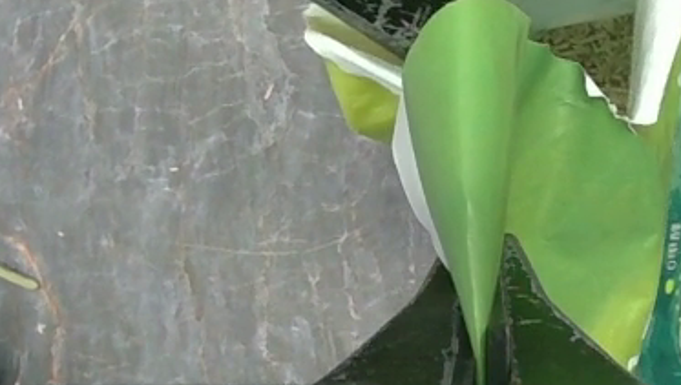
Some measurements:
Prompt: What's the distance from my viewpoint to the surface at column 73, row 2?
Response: 0.564 m

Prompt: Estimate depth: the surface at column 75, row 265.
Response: 0.561 m

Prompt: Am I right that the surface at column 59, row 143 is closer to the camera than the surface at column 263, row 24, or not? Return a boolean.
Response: False

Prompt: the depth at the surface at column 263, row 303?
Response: 0.479 m

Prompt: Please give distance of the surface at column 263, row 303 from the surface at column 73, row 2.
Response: 0.248 m

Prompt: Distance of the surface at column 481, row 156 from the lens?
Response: 0.106 m

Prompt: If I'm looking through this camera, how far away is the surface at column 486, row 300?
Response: 0.104 m

